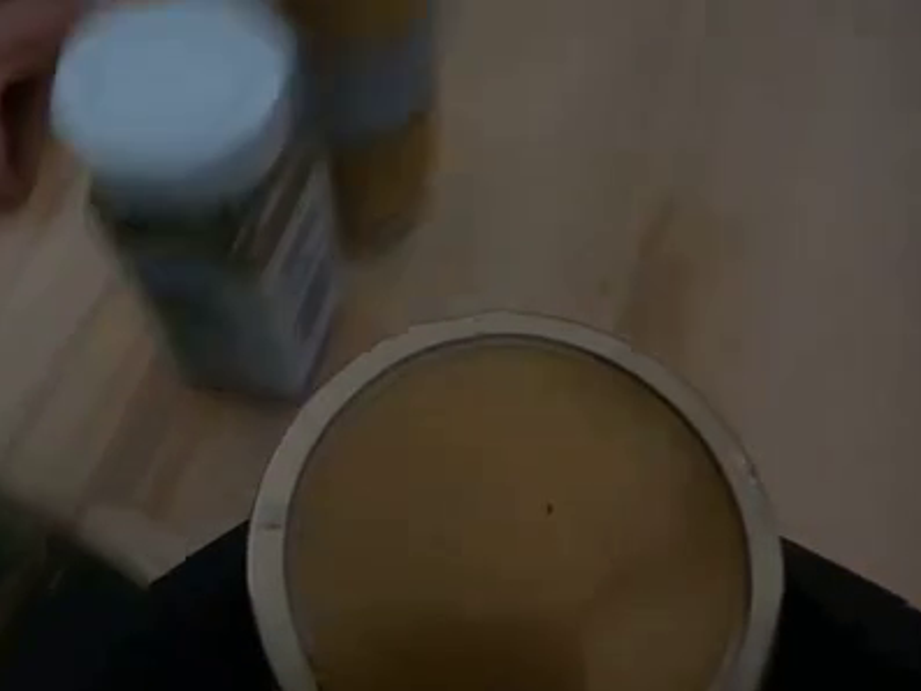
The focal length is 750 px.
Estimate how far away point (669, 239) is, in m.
0.259
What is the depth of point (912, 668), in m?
0.063
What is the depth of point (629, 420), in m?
0.087
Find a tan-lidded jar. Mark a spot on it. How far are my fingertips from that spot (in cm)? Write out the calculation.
Where the fingertips would meet: pixel (482, 555), depth ≈ 11.0 cm
Tan-lidded jar: pixel (518, 564), depth ≈ 8.2 cm
Ahead = object depth - fingertip depth = 8.2 - 11.0 = -2.8 cm
Right of the fingertips ≈ 0.1 cm
Down from the fingertips ≈ -0.4 cm
Distance = √(ahead² + right² + down²) = √((-2.8)² + 0.1² + (-0.4)²) = 2.8 cm
